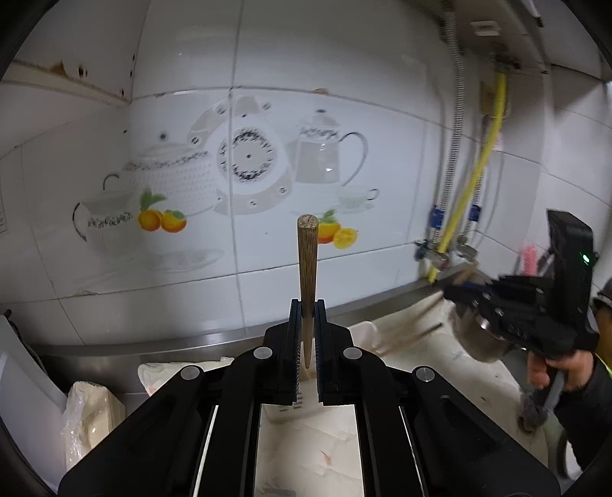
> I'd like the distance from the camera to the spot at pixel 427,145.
368 millimeters
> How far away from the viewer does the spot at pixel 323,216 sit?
346 millimeters
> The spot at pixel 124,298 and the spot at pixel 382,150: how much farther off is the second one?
71 millimeters
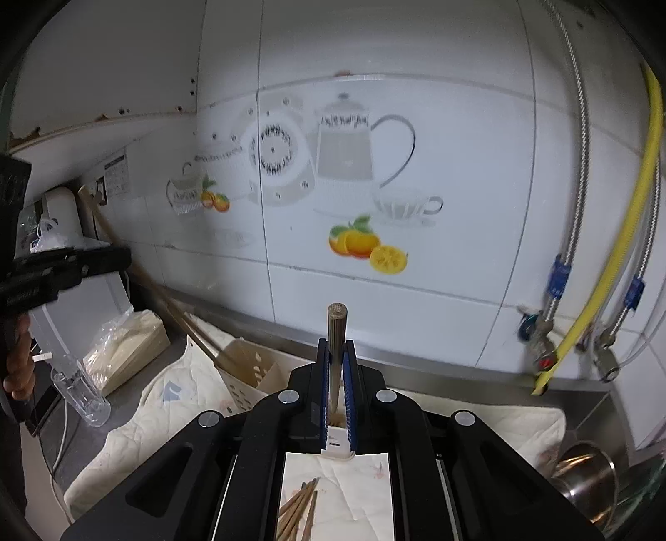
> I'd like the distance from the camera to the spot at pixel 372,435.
68 millimeters
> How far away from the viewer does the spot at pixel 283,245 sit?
348 millimeters
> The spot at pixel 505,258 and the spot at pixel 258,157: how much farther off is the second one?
54 millimeters
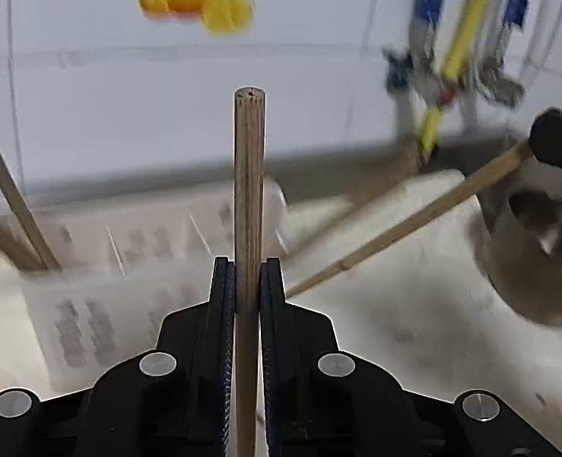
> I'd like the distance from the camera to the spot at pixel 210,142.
420 millimeters
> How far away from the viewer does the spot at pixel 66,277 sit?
249 millimeters
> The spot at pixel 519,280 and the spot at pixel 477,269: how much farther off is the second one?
75 millimeters
